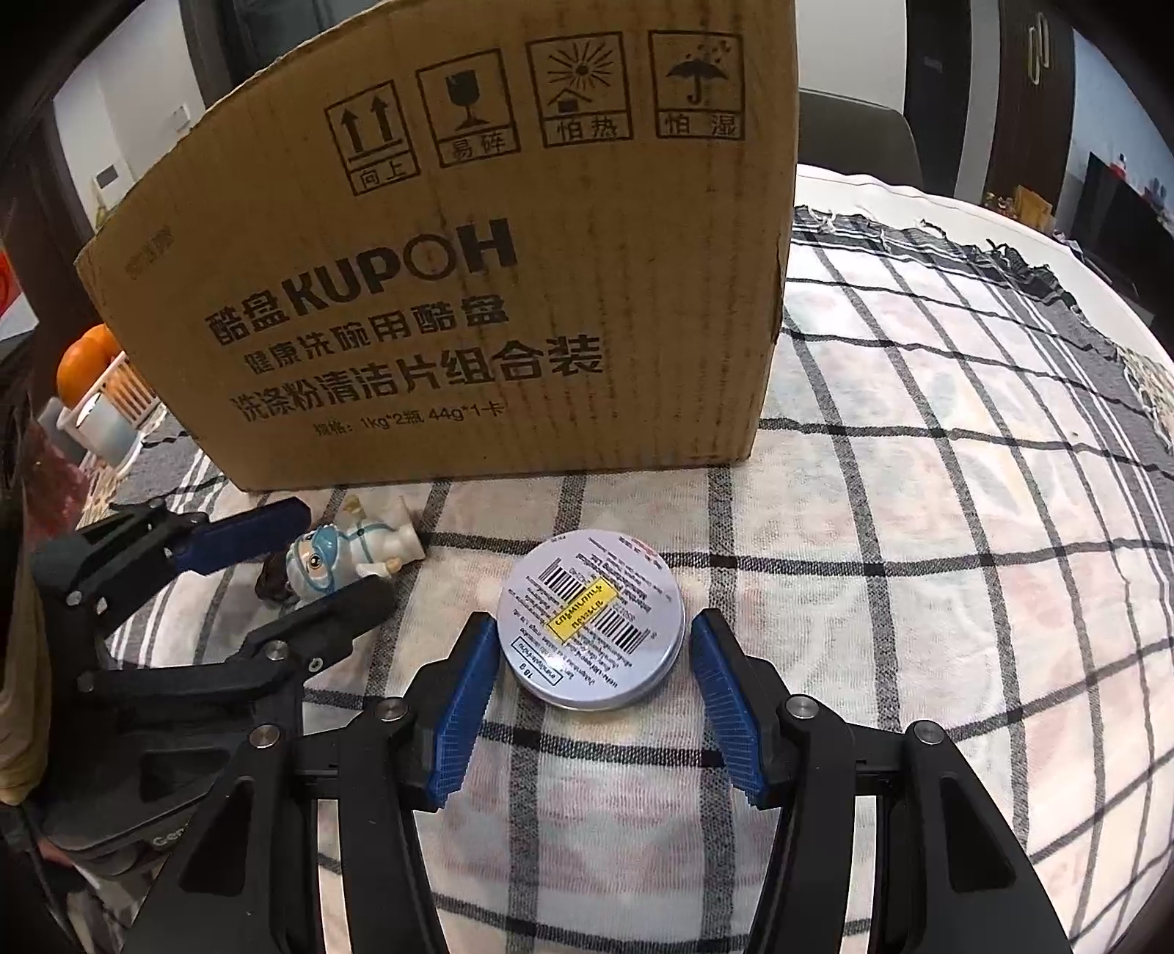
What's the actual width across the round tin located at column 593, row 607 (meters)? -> 0.048 m
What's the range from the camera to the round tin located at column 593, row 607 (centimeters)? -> 11.4 cm
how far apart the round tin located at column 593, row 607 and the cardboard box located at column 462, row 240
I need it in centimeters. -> 9.4 cm
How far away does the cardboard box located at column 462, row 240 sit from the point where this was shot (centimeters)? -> 8.4 cm
